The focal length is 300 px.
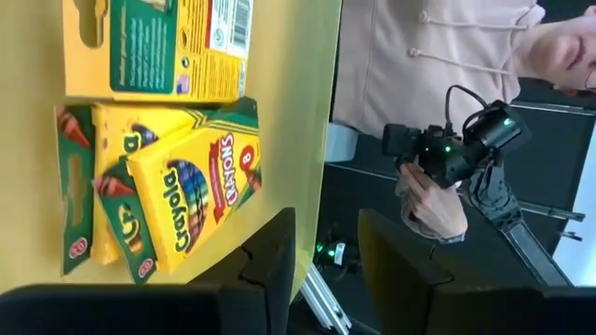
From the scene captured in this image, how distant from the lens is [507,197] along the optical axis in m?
0.418

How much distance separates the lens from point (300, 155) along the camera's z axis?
0.770 ft

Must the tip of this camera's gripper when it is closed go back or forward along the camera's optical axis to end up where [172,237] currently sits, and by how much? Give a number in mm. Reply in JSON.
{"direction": "forward", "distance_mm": 54}

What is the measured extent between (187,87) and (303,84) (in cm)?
8.2

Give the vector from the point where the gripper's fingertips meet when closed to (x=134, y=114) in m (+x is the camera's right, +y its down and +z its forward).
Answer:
(-0.084, -0.044, 0.024)

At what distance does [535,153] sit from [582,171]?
14.2 centimetres

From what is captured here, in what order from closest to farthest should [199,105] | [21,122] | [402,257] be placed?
[402,257] → [21,122] → [199,105]

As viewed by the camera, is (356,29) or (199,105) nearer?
(199,105)

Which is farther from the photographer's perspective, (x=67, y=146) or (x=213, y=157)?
(x=213, y=157)

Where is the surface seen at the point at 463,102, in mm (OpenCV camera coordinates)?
(325, -135, 598)

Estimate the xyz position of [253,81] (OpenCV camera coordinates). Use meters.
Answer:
(-0.034, -0.065, 0.220)

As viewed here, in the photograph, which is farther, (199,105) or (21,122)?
(199,105)

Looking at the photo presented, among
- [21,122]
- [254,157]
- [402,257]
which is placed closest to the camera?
[402,257]

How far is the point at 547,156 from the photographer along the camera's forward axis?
1001mm

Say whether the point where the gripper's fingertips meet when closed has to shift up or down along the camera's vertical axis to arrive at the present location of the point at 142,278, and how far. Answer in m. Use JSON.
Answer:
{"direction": "down", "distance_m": 0.039}

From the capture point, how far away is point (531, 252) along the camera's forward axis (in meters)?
0.433

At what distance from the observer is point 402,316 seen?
2.75 inches

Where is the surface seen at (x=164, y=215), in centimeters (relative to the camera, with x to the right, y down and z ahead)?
(-7.0, 2.3, 15.4)

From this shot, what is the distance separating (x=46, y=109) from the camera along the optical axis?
111 mm

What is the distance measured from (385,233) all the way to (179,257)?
0.134 metres

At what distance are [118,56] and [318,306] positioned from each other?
29.9 centimetres

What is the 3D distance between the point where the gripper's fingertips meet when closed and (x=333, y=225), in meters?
0.459

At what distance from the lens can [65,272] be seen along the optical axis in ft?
0.406

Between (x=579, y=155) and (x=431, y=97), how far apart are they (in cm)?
74.5

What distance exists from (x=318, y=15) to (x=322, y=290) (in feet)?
0.887

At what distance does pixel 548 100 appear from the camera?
3.203 ft

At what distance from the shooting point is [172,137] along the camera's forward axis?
155mm
